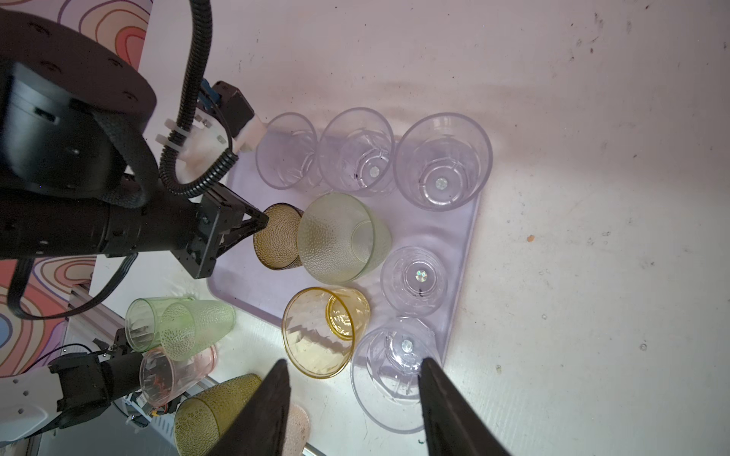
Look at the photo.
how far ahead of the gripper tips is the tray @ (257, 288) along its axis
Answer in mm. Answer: ~254 mm
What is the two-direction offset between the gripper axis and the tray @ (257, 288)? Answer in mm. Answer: Left: 141 mm; down: 171 mm
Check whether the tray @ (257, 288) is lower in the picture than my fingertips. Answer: No
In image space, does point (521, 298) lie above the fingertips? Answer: Yes
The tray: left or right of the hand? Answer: Left
